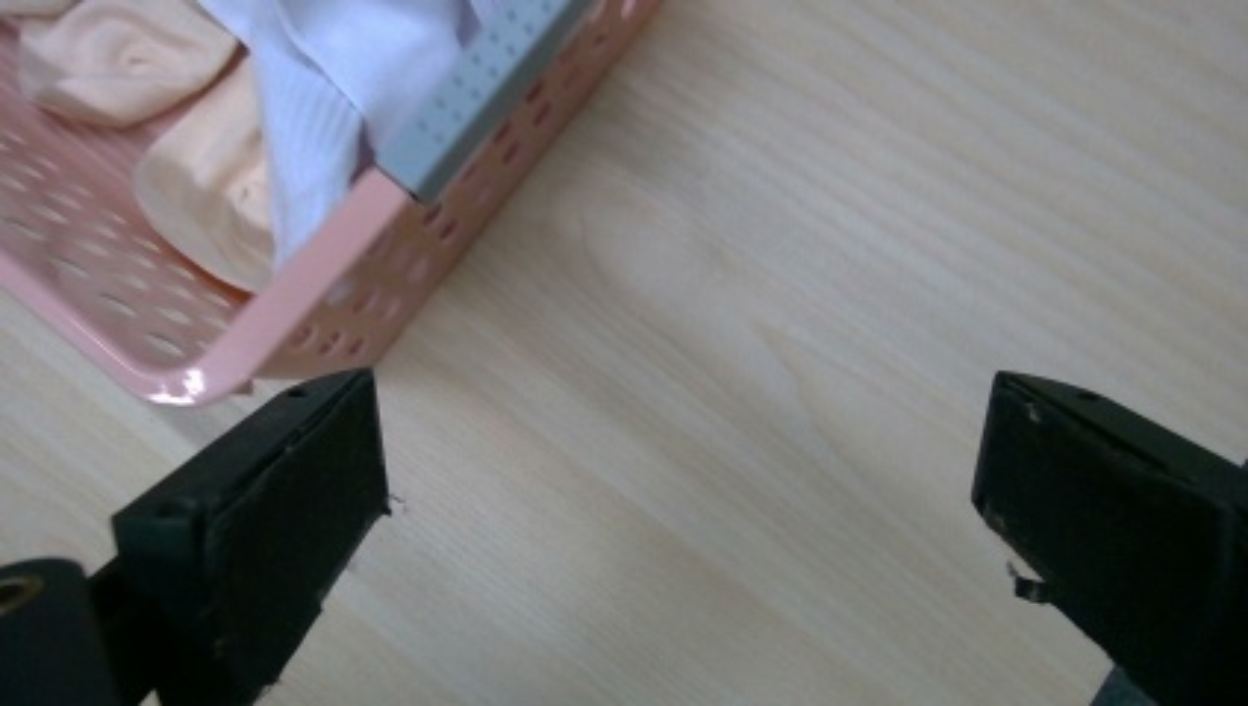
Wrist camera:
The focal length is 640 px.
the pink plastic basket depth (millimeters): 158
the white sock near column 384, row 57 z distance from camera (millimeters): 177
